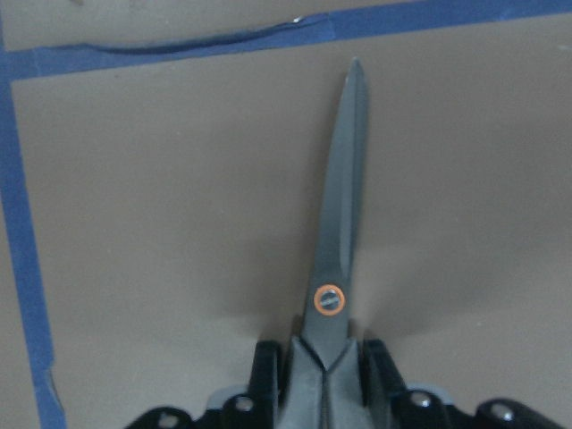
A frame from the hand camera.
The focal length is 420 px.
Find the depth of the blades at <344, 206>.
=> Somewhere near 143 mm.
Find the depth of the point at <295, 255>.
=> Somewhere near 151 mm.
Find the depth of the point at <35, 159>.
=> Somewhere near 149 mm.
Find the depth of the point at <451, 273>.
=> Somewhere near 151 mm.
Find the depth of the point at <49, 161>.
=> Somewhere near 149 mm.
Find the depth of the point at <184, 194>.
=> Somewhere near 150 mm.
